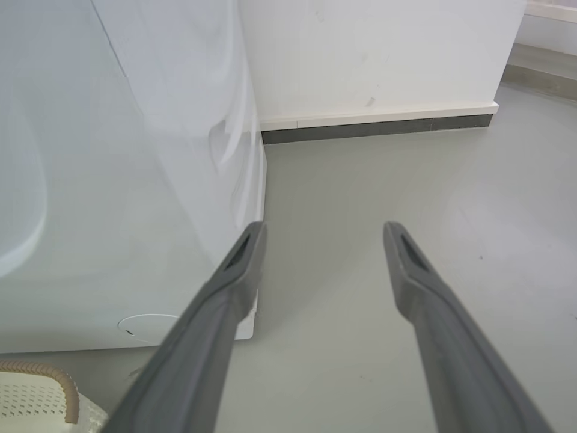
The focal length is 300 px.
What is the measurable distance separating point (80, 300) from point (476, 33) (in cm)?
95.0

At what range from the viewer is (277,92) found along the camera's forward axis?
80.4 centimetres

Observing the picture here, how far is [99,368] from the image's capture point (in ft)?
1.604

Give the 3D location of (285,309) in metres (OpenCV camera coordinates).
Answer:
(-0.006, 0.165, 0.533)

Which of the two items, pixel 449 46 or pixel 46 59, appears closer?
pixel 46 59

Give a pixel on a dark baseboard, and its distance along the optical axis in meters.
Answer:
(375,127), 0.861 meters

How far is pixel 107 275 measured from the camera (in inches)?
13.01

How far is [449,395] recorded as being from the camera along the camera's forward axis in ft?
0.199

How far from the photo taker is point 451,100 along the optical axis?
79.5cm

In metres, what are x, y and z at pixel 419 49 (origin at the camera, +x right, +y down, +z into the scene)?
(0.329, -0.422, 0.707)

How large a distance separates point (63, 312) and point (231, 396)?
0.819 feet

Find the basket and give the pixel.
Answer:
(14, 397)

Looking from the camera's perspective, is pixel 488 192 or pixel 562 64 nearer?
pixel 488 192

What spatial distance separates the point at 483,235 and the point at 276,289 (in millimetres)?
438

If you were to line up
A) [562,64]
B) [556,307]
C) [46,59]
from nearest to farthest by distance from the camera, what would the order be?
[46,59]
[556,307]
[562,64]

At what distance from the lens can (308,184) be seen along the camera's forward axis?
2.499 ft

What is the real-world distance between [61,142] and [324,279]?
0.448 m

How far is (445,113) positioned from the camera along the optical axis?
81.0cm

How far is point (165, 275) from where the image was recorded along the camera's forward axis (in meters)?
0.335
